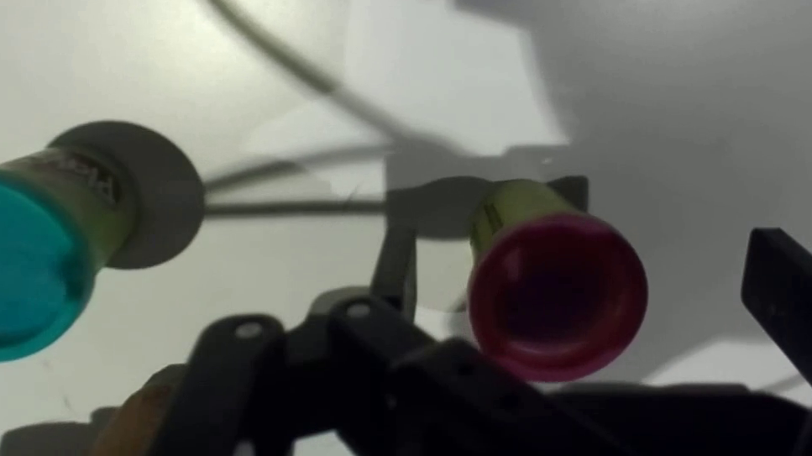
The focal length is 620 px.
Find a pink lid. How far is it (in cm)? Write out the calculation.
Position in the image: (559, 280)
Opposite edges: (472, 327), (643, 270)
Apparent span = sqrt((643 - 472)^2 + (327 - 270)^2) = 180 px
True span: about 5.0 cm
Depth = focal length * true span / apparent span = 620 * 5.0 / 180 = 17.2 cm
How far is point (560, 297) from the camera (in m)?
0.176
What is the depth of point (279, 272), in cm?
22.0
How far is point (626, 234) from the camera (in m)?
0.231
